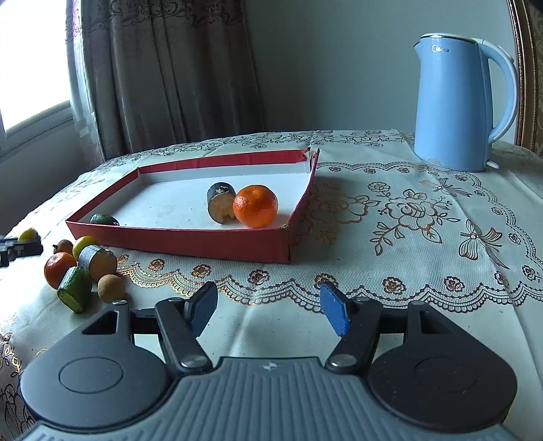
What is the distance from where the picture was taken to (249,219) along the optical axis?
0.240m

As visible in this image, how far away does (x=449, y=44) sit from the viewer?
0.237m

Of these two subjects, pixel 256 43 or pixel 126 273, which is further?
pixel 256 43

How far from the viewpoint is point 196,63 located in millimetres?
908

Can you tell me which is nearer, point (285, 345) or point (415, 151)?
point (285, 345)

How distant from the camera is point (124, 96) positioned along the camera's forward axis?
2.314ft

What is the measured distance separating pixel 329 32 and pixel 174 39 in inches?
26.15

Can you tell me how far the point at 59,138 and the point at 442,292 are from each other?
1.180m

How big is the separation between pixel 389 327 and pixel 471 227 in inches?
8.13

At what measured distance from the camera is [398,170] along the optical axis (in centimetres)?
33.8

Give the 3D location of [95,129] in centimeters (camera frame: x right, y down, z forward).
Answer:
(-61.3, -34.3, 69.8)

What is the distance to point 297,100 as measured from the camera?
1142 millimetres

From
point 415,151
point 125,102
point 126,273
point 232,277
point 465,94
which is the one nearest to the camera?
point 232,277

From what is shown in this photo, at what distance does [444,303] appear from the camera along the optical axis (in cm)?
14.4

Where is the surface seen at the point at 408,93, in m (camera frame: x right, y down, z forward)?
(0.567, -0.540, 0.814)

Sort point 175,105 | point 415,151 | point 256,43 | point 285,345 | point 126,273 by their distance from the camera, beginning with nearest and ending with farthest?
point 285,345, point 126,273, point 415,151, point 175,105, point 256,43

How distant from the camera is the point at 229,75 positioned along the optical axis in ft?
3.596

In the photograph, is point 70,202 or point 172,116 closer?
point 70,202

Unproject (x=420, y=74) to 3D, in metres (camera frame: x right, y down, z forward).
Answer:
(0.270, -0.270, 0.332)

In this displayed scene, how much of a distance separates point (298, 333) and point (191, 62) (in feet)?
3.609

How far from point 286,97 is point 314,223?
1122 mm

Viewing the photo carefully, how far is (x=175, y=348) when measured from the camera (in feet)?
0.203

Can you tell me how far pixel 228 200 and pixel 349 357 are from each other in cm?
22.3
